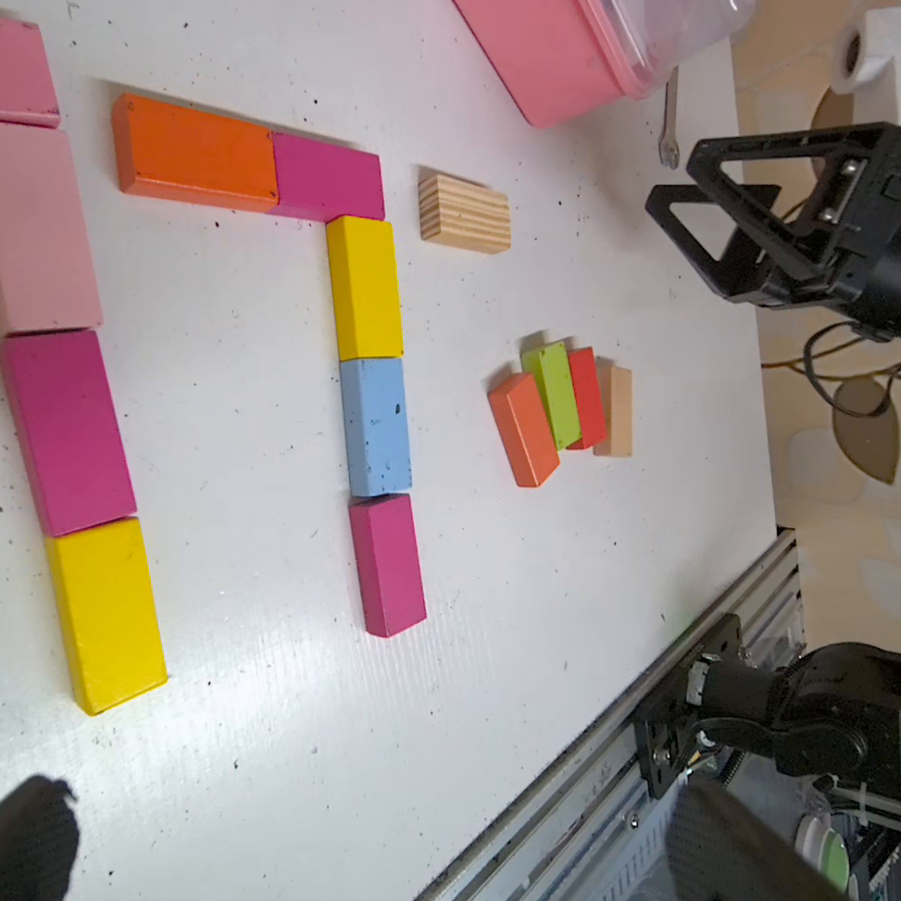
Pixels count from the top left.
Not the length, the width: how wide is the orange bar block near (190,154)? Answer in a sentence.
I'd put it at 3.3 centimeters.
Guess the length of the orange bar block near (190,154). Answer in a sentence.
I'd guess 6.2 centimeters.
